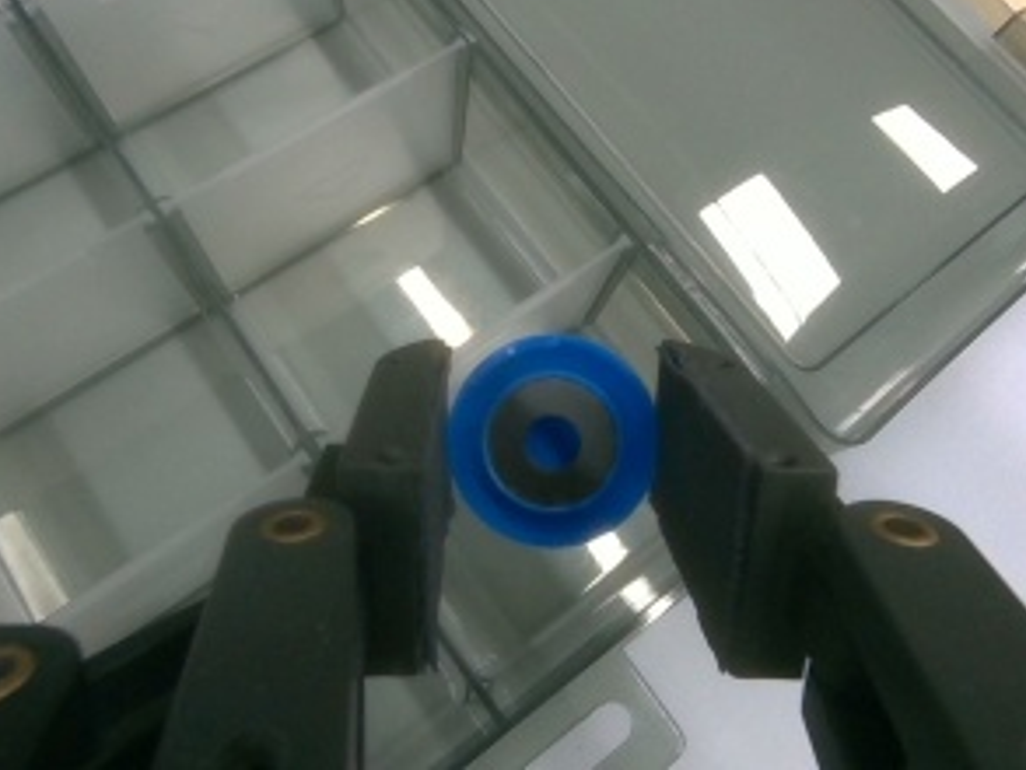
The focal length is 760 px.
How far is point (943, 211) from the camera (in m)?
0.18
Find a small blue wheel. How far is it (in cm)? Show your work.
Location: (551, 428)
Endpoints: (553, 337), (553, 544)
Size in the image = 544 - 337 = 207 px
True size ~ 2.4 cm
Distance = focal length * true size / size in the image = 760 * 2.4 / 207 = 8.8 cm
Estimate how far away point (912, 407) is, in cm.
17.1
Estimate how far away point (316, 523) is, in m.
0.07
